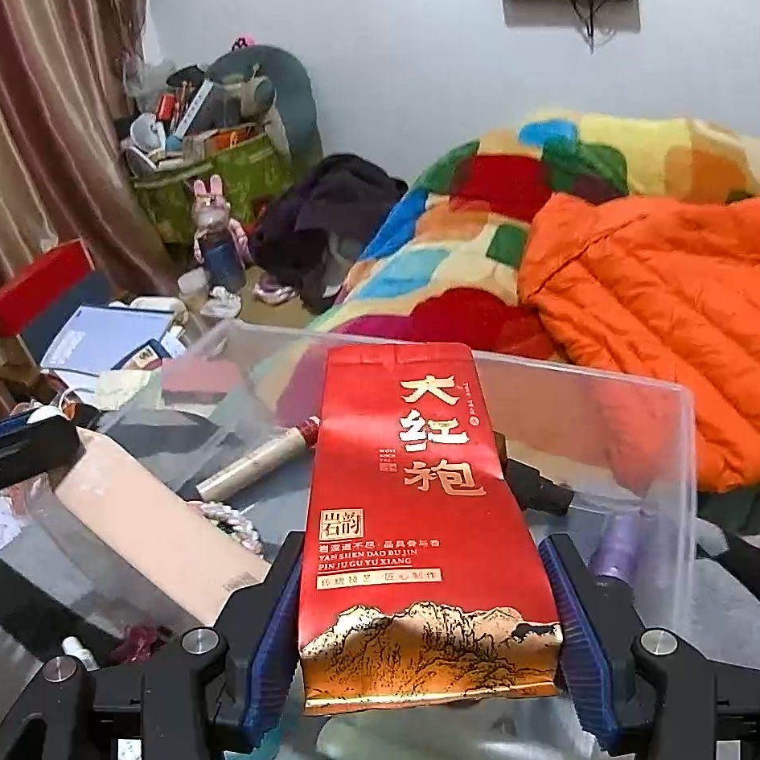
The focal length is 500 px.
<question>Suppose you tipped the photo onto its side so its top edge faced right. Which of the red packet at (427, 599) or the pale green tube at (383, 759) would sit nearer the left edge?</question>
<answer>the pale green tube</answer>
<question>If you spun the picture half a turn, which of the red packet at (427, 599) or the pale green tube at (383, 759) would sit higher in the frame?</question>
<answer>the pale green tube</answer>
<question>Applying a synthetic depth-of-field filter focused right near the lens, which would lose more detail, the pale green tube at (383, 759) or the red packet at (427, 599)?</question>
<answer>the pale green tube</answer>
